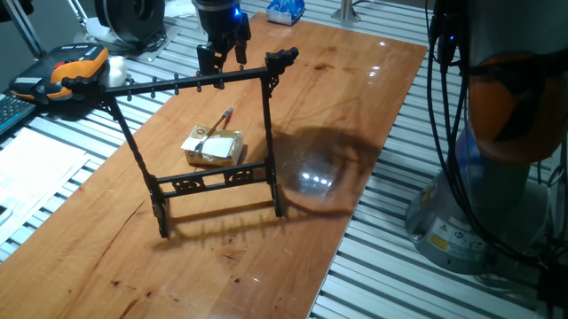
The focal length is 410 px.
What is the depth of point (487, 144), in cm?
51.6
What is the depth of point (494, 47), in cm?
47.1
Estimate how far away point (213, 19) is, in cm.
70.6
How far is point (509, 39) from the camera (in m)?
0.46
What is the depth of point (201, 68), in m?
0.75
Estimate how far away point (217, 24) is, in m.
0.71
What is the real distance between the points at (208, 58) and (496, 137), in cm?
48.4
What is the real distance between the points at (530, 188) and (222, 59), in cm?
56.9
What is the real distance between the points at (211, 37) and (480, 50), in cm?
45.1
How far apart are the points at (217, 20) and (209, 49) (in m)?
0.05
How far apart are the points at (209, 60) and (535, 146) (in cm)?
52.5
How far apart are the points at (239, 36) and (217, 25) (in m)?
0.08
